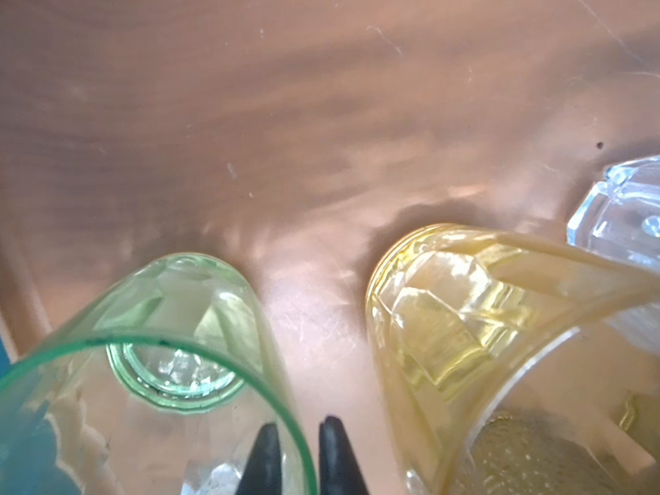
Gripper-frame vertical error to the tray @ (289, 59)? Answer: 5.6 centimeters up.
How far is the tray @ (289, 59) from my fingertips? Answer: ~10.9 centimeters.
